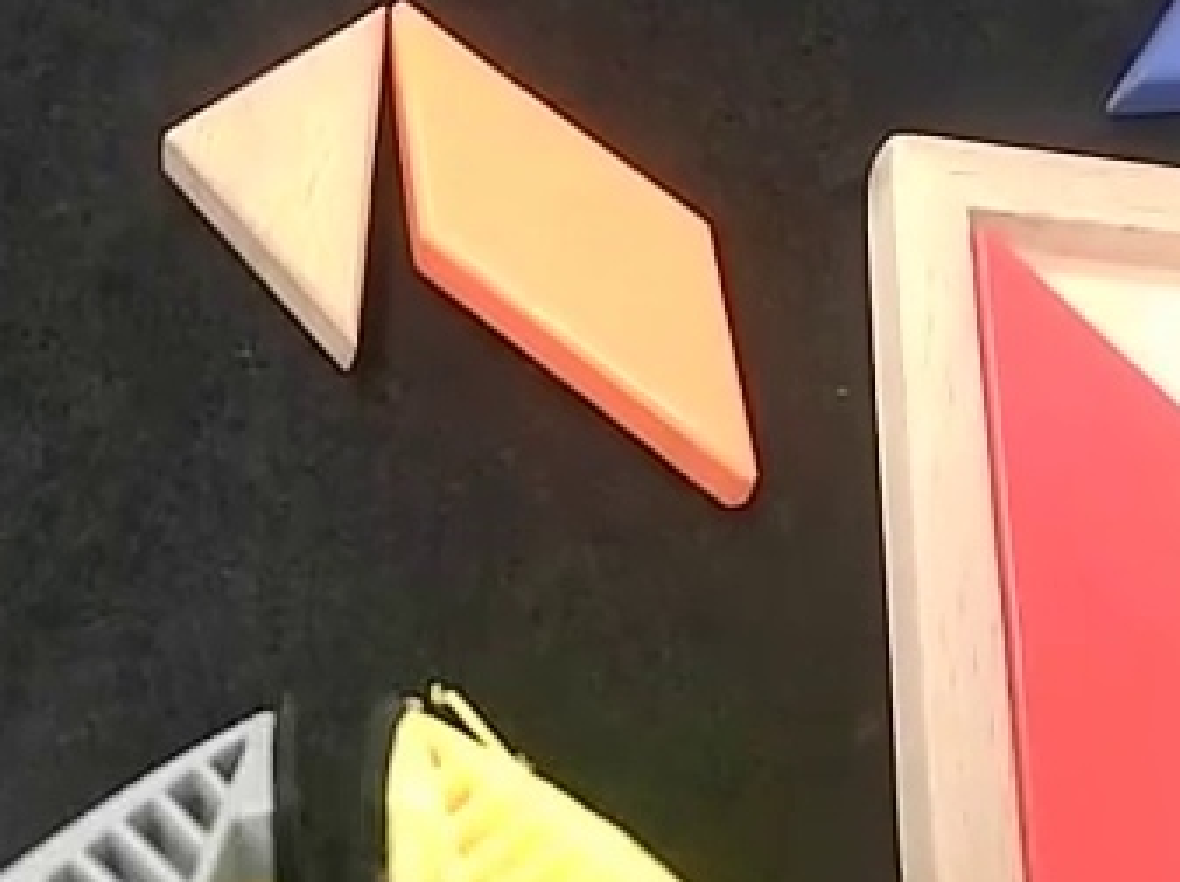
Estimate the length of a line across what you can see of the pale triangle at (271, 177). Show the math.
Real size ≈ 2.5 cm
Opposite edges: (163, 166), (369, 188)
Size in pixels = sqrt((369 - 163)^2 + (188 - 166)^2) = 207 px
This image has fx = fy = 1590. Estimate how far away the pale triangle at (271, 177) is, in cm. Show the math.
Distance = focal length * real size / size in pixels = 1590 * 2.5 / 207 = 19.2 cm
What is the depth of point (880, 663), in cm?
17.9
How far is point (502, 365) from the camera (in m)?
0.189
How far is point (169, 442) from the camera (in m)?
0.181
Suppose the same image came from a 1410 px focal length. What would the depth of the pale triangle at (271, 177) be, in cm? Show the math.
Distance = focal length * real size / size in pixels = 1410 * 2.5 / 207 = 17.0 cm
